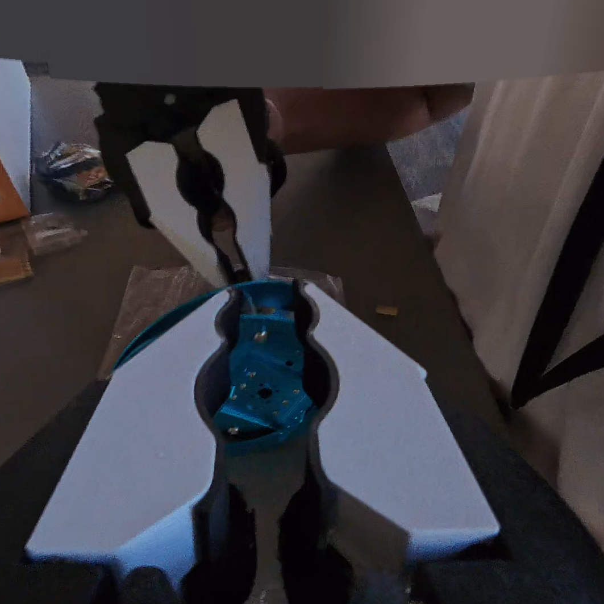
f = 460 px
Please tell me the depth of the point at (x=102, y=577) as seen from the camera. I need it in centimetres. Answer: About 5.6 centimetres.
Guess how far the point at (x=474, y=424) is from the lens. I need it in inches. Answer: 3.3 inches.
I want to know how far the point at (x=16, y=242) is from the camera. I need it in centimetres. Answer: It's 39.3 centimetres away.
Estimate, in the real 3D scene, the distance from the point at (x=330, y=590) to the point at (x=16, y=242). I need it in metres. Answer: Estimated: 0.374 metres.
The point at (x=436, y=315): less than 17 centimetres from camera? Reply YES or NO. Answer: NO.
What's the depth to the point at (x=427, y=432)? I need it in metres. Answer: I'd say 0.082 metres.
